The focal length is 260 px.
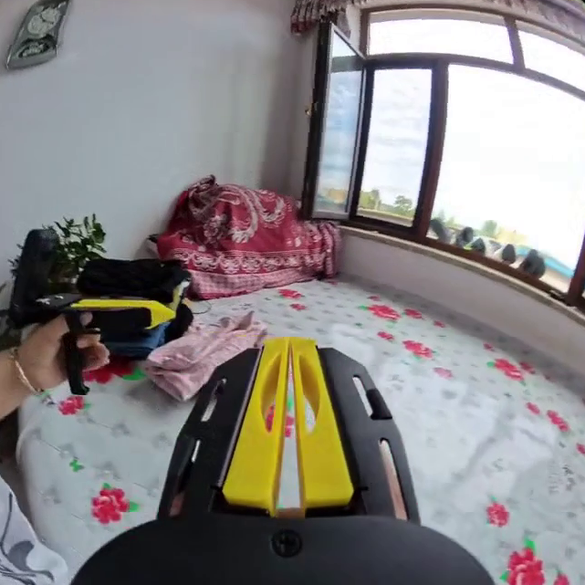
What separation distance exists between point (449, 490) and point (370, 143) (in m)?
2.465

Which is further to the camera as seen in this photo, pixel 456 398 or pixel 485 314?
pixel 485 314

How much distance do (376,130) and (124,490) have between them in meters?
2.751

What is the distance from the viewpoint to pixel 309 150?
1.677m

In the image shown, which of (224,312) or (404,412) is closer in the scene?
(404,412)

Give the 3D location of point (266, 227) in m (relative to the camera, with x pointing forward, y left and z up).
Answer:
(1.665, 0.161, 0.424)

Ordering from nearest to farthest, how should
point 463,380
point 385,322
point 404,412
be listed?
point 404,412
point 463,380
point 385,322

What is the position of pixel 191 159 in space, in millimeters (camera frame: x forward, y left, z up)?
(1579, 659, 934)

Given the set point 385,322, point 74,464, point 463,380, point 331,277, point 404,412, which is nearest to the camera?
point 74,464

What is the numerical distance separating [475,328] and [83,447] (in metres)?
2.212

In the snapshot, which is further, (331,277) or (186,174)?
(331,277)

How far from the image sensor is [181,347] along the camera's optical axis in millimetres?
775

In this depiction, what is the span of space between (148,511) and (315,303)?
135.4 centimetres

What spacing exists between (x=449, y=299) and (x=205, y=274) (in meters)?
1.677

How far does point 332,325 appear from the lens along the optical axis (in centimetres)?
134.5

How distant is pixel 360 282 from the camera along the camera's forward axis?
2073 mm

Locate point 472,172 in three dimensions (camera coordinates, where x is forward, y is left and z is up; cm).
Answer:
(166.9, -139.8, 100.4)

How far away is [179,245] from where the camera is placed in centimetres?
137.8

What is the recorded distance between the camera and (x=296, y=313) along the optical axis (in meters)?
1.415

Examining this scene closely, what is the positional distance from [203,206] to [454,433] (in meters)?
1.693

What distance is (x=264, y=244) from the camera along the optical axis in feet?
5.428

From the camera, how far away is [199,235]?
146.6 cm

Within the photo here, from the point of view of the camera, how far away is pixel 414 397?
0.883m
